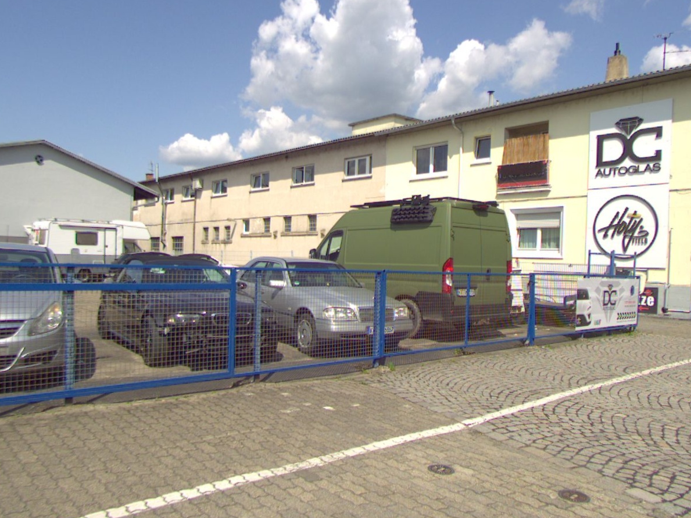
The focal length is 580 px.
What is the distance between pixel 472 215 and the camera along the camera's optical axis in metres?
10.7

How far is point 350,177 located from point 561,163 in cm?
1075

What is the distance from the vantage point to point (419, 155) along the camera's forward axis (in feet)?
85.5

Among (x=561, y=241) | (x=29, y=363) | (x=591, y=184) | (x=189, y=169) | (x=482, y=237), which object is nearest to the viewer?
(x=29, y=363)

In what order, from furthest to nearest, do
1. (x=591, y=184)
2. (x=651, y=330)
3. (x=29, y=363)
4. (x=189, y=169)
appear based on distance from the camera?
(x=189, y=169) > (x=591, y=184) > (x=651, y=330) > (x=29, y=363)

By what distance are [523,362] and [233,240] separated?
29626 mm

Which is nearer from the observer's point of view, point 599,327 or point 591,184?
point 599,327

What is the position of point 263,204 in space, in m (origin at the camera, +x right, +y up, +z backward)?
(-4.89, 3.11, -34.04)

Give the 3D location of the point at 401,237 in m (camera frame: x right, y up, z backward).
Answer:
(1.06, 0.40, -11.08)

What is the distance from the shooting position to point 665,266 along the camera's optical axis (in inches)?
718

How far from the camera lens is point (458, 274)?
8.85m

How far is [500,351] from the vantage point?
9.61m

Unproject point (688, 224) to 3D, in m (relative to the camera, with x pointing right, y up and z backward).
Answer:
(10.26, 0.99, -17.79)

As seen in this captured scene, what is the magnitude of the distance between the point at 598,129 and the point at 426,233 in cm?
1204

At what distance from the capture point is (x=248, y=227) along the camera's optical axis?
34803 millimetres

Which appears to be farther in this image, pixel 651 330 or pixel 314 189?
pixel 314 189

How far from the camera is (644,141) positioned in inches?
737

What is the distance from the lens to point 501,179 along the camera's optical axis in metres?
22.2

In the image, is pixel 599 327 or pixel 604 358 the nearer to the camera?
pixel 604 358

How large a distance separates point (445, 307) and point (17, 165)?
29.2m

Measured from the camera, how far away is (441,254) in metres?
10.3

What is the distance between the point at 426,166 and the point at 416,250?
15.8m

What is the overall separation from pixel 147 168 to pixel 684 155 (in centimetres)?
4872
